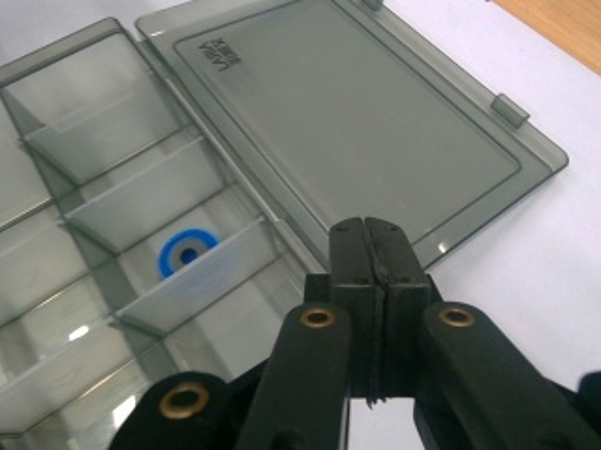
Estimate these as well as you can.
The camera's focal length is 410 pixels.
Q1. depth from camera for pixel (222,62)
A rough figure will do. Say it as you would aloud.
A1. twenty-five centimetres

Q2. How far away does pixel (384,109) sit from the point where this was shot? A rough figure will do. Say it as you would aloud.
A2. twenty-three centimetres

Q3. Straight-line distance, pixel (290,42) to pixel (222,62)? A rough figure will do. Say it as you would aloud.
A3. four centimetres

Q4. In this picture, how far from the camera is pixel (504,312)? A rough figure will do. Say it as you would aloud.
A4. seventeen centimetres

